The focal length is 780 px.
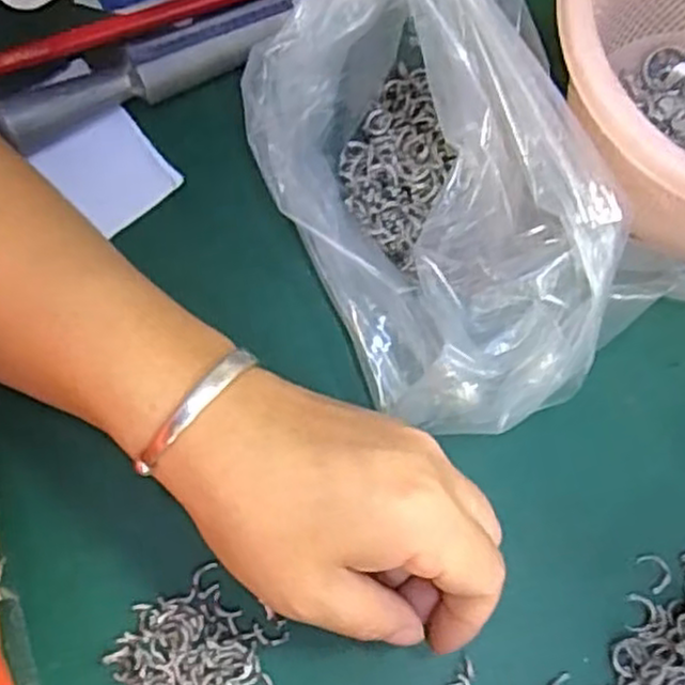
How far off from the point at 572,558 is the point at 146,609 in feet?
0.52

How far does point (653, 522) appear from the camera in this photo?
0.973 ft

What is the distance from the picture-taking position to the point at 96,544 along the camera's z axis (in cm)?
28.8

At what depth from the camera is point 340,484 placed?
0.23 m

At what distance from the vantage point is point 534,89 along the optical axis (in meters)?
0.24

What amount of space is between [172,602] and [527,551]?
133 millimetres

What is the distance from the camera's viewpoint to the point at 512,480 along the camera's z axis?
0.29m

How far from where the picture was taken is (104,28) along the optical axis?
0.35 metres

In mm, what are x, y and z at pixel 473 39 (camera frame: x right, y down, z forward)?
(40, -93, 249)

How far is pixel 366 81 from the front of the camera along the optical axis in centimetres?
32.1

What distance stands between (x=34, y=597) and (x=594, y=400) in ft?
0.74

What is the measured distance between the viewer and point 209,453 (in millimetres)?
225

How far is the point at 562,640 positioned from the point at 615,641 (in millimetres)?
19

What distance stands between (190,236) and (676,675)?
248 millimetres

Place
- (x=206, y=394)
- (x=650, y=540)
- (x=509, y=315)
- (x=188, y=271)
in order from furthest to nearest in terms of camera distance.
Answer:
1. (x=188, y=271)
2. (x=650, y=540)
3. (x=509, y=315)
4. (x=206, y=394)

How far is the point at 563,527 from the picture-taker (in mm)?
294

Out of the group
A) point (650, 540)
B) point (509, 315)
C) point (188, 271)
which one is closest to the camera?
point (509, 315)

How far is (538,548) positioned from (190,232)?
187mm

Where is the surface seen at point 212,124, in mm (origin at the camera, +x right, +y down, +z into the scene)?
(-56, -93, 341)

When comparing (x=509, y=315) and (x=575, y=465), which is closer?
(x=509, y=315)

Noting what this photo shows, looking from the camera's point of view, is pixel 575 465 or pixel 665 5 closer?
pixel 575 465

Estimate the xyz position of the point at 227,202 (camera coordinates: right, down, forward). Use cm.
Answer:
(-4.8, -5.8, 33.0)

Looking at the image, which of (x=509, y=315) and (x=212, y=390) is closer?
(x=212, y=390)
